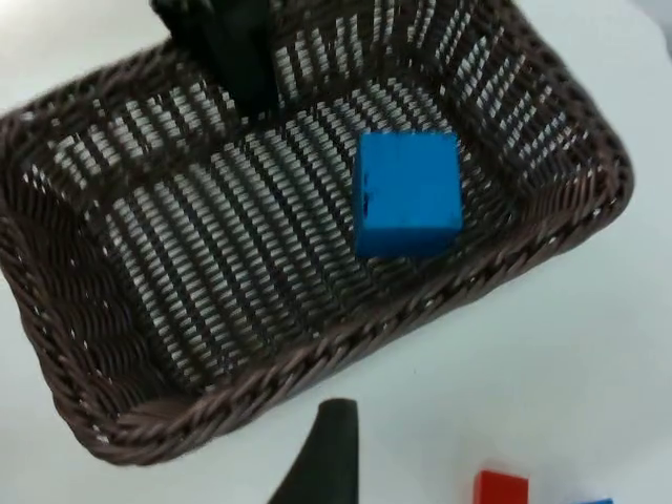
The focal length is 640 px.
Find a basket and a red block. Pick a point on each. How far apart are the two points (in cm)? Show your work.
Basket: at (187, 278), depth ≈ 44.9 cm
Red block: at (494, 487), depth ≈ 39.3 cm
Gap across the image ≈ 23.7 cm
Depth gap = 44.9 - 39.3 = 5.6 cm
Straight-line distance = √(gap across the image² + depth gap²) = √(23.7² + 5.6²) = 24.4 cm
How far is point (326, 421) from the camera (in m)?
0.105
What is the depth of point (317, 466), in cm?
9.0
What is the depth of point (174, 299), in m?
0.442
